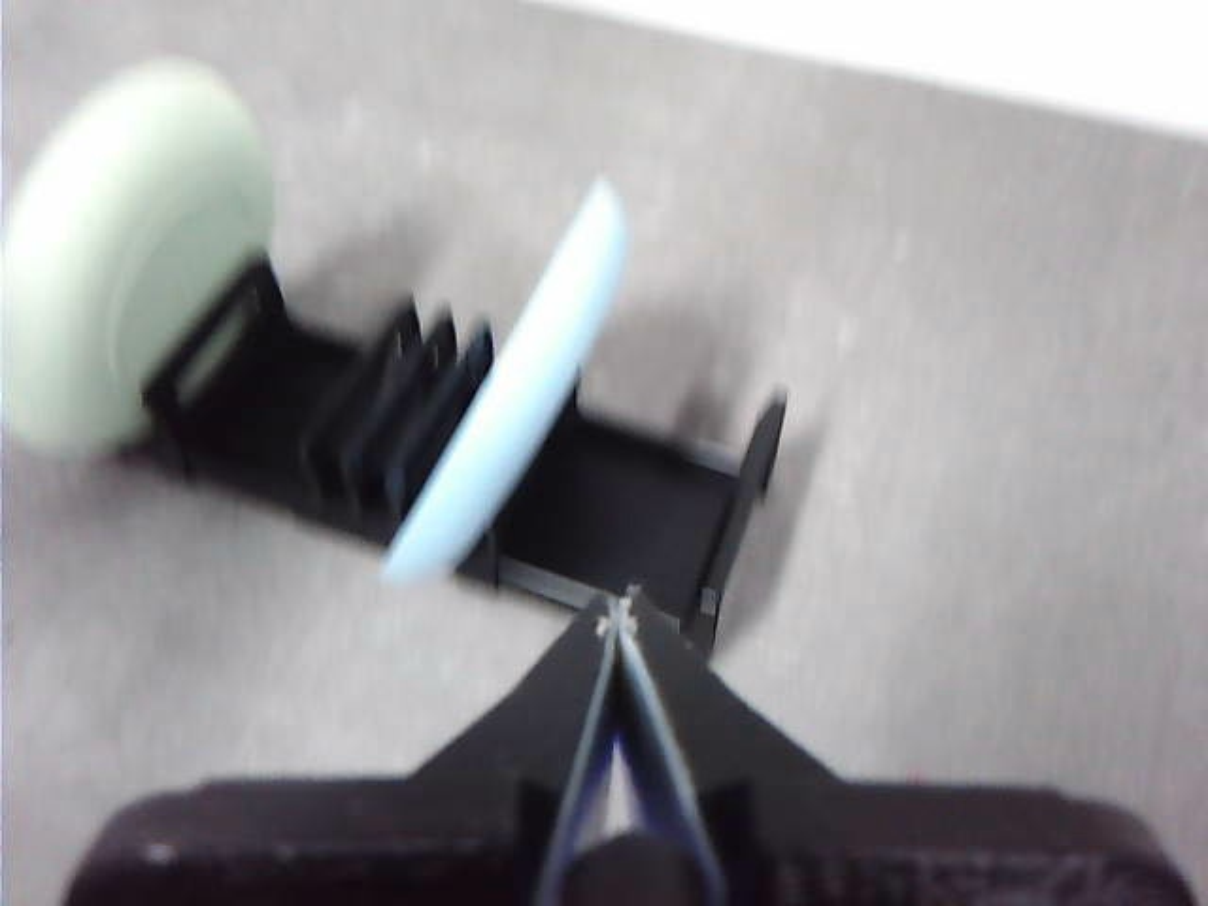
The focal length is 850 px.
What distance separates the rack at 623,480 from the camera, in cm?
47.5 centimetres

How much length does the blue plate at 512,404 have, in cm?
17.3 centimetres

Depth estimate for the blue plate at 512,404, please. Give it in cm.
29.7 centimetres

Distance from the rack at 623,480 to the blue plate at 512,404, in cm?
18.5 centimetres

